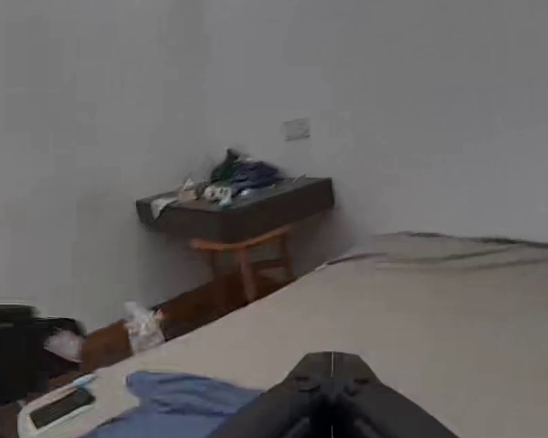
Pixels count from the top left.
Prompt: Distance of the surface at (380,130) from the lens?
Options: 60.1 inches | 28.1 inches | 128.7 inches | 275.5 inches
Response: 60.1 inches

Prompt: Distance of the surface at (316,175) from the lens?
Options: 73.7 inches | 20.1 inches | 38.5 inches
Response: 73.7 inches

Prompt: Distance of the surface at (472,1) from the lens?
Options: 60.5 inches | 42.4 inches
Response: 42.4 inches

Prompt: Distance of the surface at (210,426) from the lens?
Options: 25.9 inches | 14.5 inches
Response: 25.9 inches

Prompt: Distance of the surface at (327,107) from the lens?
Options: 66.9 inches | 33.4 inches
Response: 66.9 inches

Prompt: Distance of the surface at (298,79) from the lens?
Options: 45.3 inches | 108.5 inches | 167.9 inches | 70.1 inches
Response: 70.1 inches

